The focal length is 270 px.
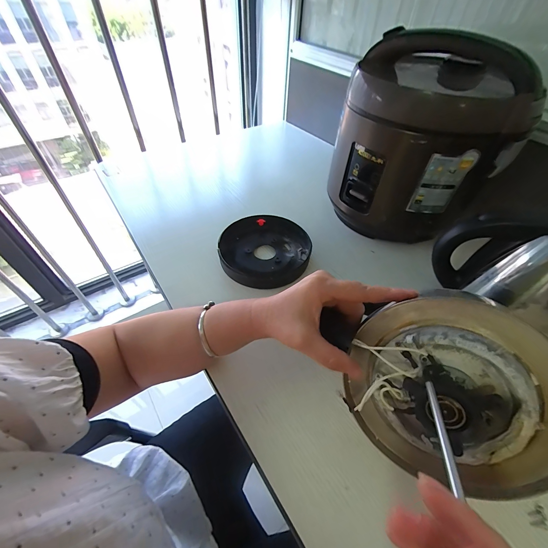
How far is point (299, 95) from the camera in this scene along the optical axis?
32.93 inches

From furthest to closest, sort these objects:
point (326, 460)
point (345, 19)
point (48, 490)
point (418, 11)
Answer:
point (418, 11) > point (345, 19) > point (326, 460) > point (48, 490)

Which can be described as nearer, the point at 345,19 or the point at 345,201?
the point at 345,201

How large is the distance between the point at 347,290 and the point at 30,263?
1.146 meters

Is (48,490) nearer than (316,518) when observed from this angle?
Yes

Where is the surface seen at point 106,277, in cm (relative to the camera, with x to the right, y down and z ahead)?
(-70.1, 1.7, 112.7)

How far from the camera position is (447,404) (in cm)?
19.0

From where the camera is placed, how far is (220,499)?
494 millimetres

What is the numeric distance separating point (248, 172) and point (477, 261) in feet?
2.886

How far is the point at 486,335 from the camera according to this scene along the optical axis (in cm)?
19.3

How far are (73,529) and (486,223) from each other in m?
0.472

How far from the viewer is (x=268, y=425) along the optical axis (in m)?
0.295

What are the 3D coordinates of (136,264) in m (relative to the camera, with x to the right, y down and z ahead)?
(-0.606, -0.040, 1.182)

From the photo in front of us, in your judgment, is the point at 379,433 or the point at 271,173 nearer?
the point at 379,433

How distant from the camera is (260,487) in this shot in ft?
1.664

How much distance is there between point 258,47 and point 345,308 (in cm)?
99.7

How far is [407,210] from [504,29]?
19.76 inches

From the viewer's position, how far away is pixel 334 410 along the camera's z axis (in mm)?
302

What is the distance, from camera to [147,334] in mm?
311

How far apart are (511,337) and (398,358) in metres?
0.077

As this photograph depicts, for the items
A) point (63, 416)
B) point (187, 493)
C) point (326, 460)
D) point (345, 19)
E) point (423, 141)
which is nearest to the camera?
point (63, 416)

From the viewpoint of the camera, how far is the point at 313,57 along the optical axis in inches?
29.12

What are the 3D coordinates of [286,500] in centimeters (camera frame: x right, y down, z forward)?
(1.2, 21.4, 25.4)
